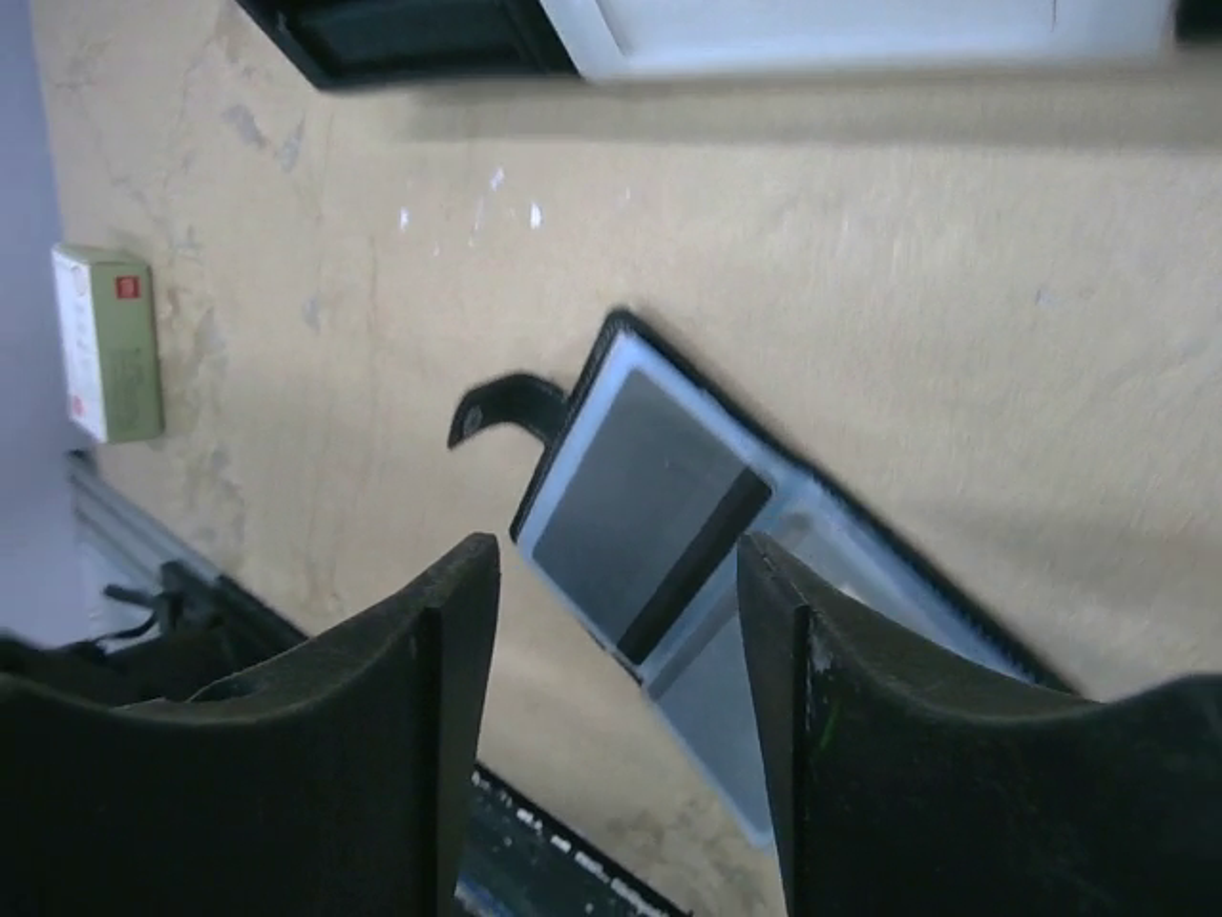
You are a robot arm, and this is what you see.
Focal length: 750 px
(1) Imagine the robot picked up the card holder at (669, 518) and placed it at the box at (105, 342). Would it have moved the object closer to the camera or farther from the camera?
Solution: farther
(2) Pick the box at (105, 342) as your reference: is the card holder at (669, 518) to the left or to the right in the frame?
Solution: right
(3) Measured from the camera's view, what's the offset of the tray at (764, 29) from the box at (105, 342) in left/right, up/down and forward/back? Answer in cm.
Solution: right 33.7 centimetres / up 1.2 centimetres / back 29.5 centimetres
